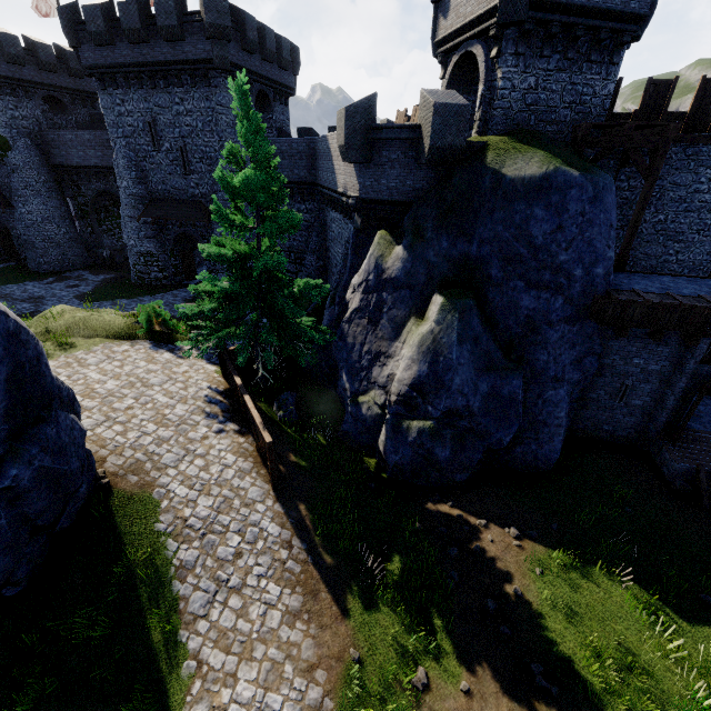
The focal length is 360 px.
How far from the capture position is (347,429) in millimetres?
14078

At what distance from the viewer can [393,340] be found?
43.2 feet

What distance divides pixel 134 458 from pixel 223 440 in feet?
8.15

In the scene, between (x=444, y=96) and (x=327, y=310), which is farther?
(x=327, y=310)

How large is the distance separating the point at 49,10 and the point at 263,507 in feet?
154

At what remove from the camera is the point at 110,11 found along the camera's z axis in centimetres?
2147

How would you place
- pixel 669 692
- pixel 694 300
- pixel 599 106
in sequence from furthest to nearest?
pixel 599 106 > pixel 694 300 > pixel 669 692

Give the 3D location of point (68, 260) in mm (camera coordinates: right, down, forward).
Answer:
(-26077, -8625, 32281)

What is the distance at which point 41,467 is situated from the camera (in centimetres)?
630

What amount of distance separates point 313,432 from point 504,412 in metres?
7.18

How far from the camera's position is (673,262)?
16.7 metres

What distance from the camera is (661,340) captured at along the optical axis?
11469mm

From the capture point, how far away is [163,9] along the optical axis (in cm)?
2005

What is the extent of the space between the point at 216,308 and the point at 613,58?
16898 mm

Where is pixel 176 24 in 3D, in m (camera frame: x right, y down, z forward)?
(-10.22, -18.83, 20.25)

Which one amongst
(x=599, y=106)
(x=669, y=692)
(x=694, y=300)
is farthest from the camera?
(x=599, y=106)

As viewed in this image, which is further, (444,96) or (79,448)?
(444,96)

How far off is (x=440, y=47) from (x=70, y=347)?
2000cm

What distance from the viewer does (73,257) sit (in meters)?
32.6

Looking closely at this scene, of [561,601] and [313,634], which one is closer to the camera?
[313,634]

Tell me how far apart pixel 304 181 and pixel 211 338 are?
15876mm

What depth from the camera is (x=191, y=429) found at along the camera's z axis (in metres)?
11.8

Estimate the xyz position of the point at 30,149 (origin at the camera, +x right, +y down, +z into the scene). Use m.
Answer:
(-26.59, -16.87, 29.09)
